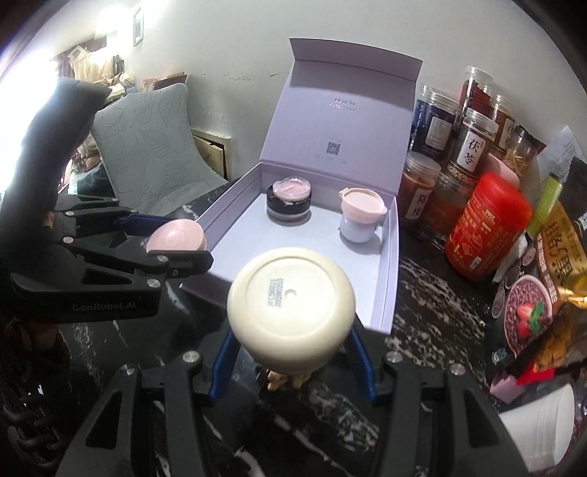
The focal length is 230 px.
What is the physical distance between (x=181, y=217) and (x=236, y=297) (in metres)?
0.301

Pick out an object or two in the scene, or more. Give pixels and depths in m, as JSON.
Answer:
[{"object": "cream jar", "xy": [291, 308], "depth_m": 0.081}, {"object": "box", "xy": [388, 278], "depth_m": 0.223}, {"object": "grey chair", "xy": [146, 146], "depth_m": 0.644}]

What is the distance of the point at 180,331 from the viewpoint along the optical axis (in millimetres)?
207

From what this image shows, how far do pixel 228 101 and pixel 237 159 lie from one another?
25.1cm

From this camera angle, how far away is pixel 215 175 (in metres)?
0.896

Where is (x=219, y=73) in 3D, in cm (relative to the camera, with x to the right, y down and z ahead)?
(-27.9, -70.1, 63.3)

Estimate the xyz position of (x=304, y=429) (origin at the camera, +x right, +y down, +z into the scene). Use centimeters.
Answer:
(1.1, 15.3, 15.4)

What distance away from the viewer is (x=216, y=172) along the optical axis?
949 mm

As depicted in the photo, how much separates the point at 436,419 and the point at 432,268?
286mm

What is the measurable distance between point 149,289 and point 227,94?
2.867 feet

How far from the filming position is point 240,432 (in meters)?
0.147

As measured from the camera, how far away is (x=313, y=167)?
32.2 cm

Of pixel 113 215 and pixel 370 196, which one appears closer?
pixel 113 215

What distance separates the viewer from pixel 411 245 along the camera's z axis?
12.56 inches

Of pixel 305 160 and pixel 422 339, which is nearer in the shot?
pixel 422 339

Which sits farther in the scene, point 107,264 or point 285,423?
point 285,423

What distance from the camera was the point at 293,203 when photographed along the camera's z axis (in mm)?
305

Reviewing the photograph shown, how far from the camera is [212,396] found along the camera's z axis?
0.060 meters
